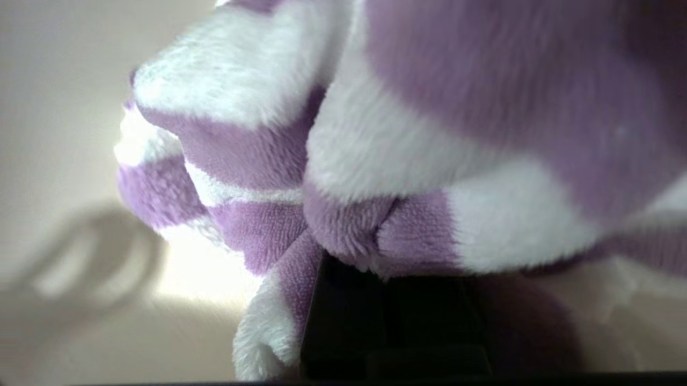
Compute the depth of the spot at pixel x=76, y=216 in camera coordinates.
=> 6.4 inches
